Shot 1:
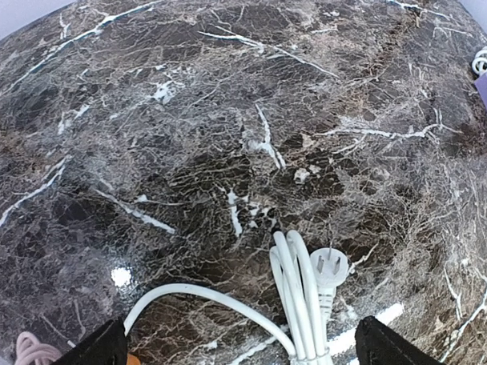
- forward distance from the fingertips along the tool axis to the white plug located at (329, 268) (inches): 4
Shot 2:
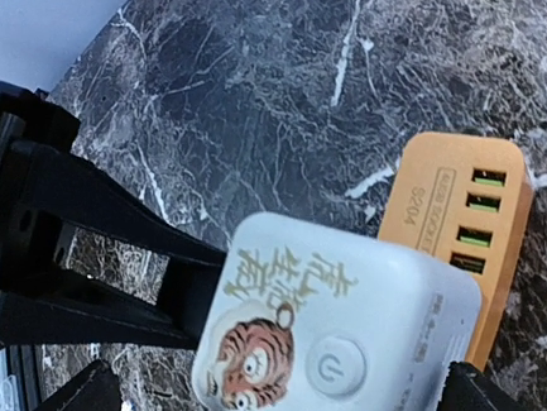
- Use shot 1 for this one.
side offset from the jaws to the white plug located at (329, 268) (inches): 3 to the right
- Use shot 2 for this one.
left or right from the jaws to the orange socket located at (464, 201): right
